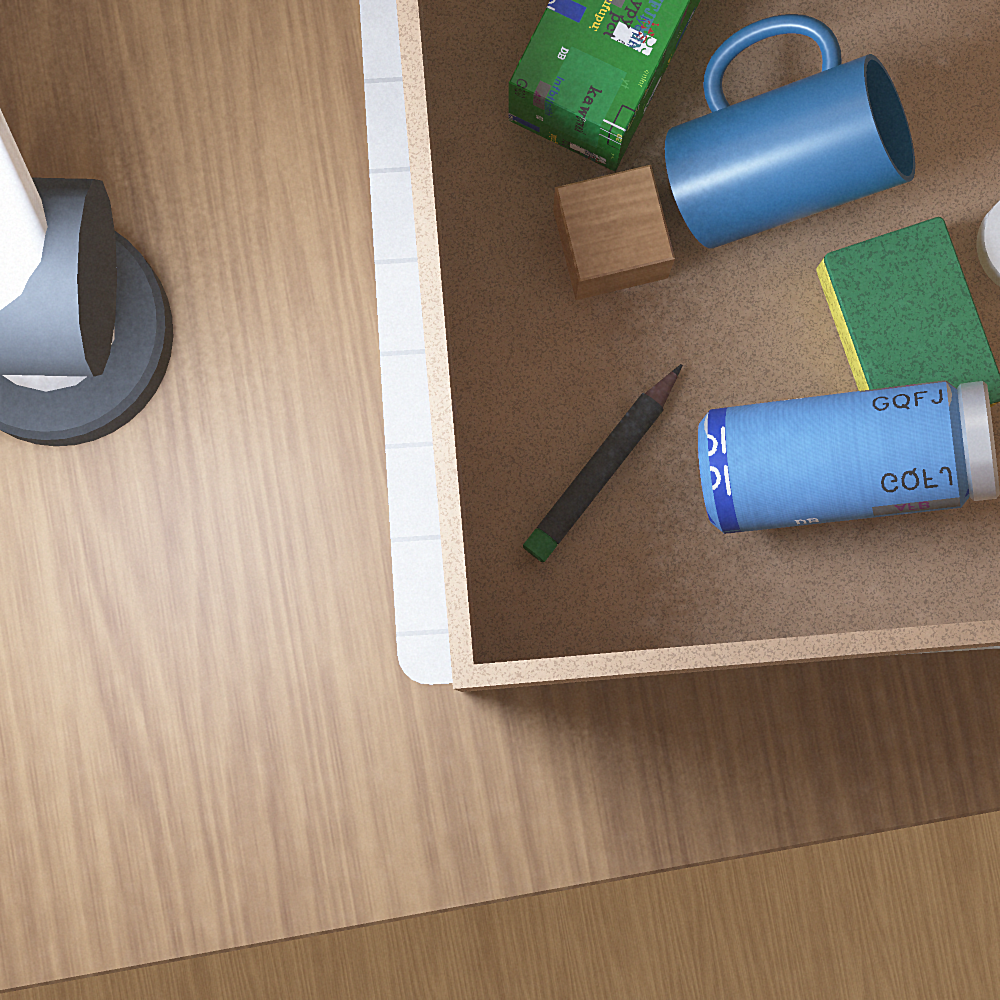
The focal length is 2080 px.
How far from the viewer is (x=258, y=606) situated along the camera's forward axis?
113.1 cm

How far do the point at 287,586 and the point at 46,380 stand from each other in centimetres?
17.0

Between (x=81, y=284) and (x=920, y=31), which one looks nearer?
(x=81, y=284)

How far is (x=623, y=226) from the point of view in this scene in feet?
3.591

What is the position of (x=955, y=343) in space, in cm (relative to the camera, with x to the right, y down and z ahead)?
(24.2, -8.3, 110.7)

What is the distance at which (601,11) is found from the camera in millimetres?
1085

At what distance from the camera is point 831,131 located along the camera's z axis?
1048 mm

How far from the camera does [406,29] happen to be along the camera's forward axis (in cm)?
98.8

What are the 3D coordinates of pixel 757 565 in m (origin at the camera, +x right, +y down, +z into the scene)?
(0.140, 0.036, 1.129)

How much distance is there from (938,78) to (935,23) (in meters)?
0.031

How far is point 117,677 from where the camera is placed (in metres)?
1.128

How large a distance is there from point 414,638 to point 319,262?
0.703 ft

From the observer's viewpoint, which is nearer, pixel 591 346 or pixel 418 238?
pixel 418 238

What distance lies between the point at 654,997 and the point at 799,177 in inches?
37.27

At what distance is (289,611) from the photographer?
1131 millimetres

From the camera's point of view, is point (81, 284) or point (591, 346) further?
point (591, 346)

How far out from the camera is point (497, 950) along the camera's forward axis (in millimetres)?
1803
